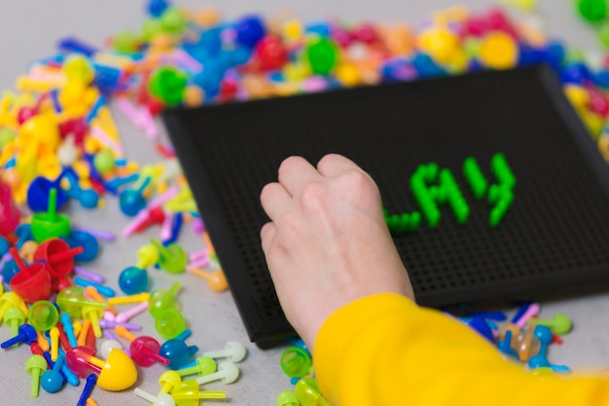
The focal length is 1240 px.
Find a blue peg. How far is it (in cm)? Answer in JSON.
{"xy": [53, 376], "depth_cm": 45.9}
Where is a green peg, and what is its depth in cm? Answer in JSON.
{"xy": [50, 221], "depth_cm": 51.1}
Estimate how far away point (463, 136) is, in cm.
57.2
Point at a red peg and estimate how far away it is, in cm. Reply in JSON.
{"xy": [30, 279], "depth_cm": 47.7}
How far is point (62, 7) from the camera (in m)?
0.645
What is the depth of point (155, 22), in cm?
63.5
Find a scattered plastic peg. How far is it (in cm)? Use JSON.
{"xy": [105, 369], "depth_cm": 45.8}
